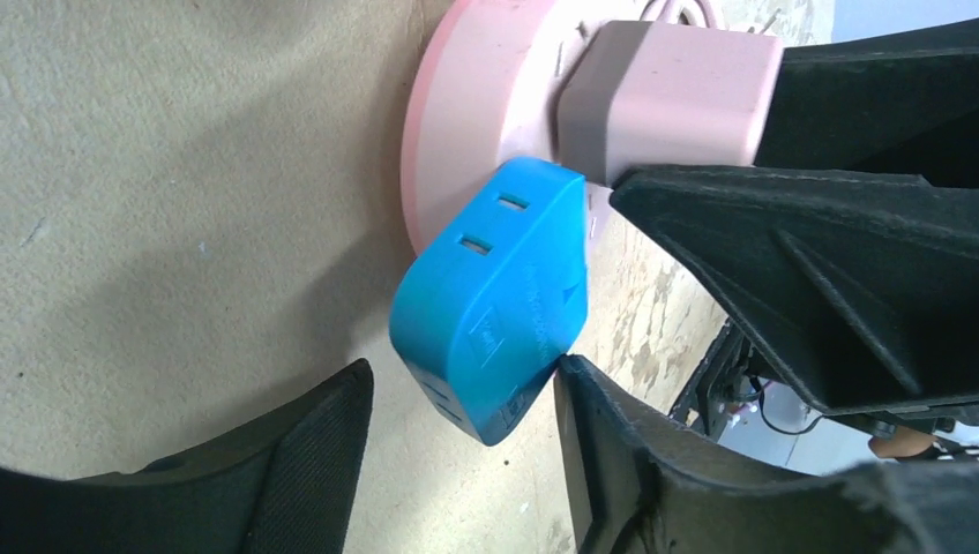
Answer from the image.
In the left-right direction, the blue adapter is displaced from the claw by 0.7 cm to the right.
